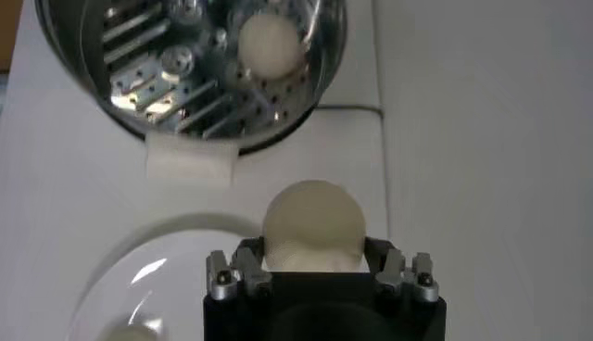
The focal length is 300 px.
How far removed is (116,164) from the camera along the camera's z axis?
0.458 meters

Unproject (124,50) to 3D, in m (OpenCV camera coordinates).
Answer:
(-0.204, -0.141, 0.349)

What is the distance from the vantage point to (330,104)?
1.843ft

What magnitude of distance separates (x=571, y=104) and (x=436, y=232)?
0.499 m

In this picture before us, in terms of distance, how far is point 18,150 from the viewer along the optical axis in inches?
17.01

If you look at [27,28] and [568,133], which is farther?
[568,133]

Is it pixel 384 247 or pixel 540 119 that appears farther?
pixel 540 119

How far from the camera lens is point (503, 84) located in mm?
674

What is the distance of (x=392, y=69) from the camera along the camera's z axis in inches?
23.87

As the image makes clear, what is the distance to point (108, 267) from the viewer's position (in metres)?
0.430

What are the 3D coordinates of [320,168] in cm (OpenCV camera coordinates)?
(3.5, -0.6, 53.3)

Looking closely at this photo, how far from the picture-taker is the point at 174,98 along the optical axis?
0.357m

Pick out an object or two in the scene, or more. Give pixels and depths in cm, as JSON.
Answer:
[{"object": "cream-white baozi", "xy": [313, 223], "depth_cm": 22.0}]

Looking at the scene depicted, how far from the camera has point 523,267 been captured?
59.5 centimetres

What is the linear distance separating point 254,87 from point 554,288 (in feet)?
2.290

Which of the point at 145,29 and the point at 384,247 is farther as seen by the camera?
the point at 145,29

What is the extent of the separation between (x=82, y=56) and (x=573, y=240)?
3.000 ft

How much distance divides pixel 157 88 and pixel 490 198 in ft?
2.051
